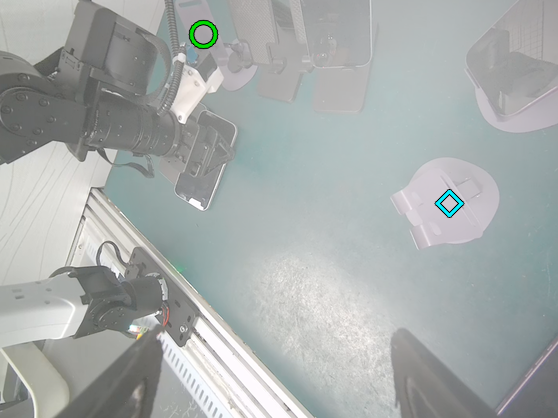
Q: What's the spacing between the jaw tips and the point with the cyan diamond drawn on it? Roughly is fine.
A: Approximately 7in.
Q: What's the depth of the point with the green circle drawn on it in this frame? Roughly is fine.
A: Approximately 15in.
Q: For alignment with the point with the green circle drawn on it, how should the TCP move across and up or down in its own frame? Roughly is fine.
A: Needs 4in to the left and 4in up to point at the point with the green circle drawn on it.
